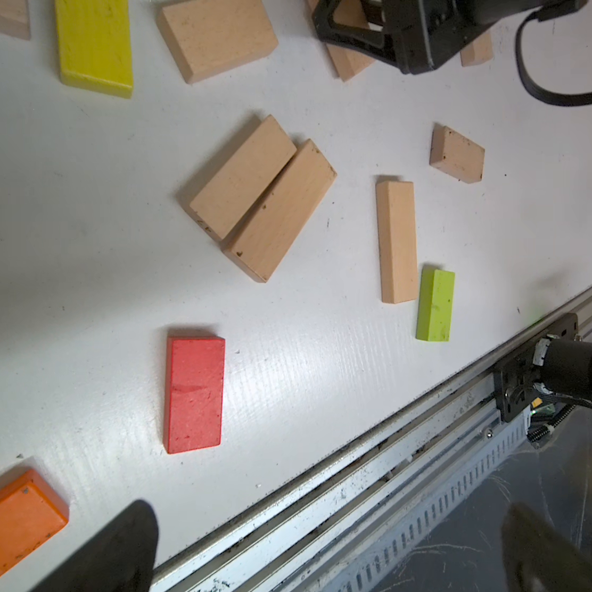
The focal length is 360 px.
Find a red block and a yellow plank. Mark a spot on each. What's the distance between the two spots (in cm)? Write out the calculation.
Red block: at (195, 355), depth ~ 19.7 cm
Yellow plank: at (95, 54), depth ~ 16.1 cm
Gap in the image plane ~ 13.5 cm
Depth gap = 19.7 - 16.1 = 3.6 cm
Distance = sqrt(gap in the image plane**2 + depth gap**2) = sqrt(13.5**2 + 3.6**2) = 14.0 cm
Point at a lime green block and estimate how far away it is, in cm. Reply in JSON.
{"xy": [436, 280], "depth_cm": 30.9}
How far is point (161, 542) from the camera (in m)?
0.209
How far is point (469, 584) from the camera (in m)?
0.398
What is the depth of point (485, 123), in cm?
35.1
